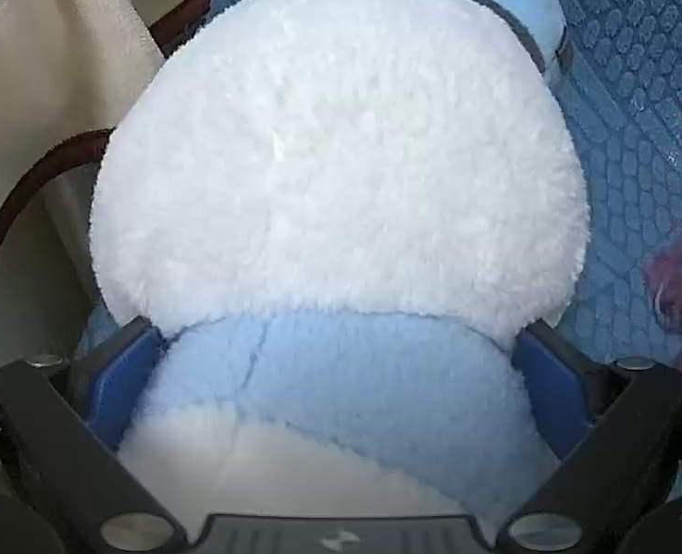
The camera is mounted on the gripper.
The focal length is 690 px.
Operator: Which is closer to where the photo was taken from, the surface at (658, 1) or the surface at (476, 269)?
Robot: The surface at (476, 269).
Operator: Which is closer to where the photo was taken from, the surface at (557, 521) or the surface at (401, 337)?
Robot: The surface at (557, 521).
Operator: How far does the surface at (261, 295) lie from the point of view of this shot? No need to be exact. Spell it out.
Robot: Twelve centimetres.
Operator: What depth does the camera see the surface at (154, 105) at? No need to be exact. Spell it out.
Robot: Fourteen centimetres.
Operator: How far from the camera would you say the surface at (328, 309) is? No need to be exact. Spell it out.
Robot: Twelve centimetres.
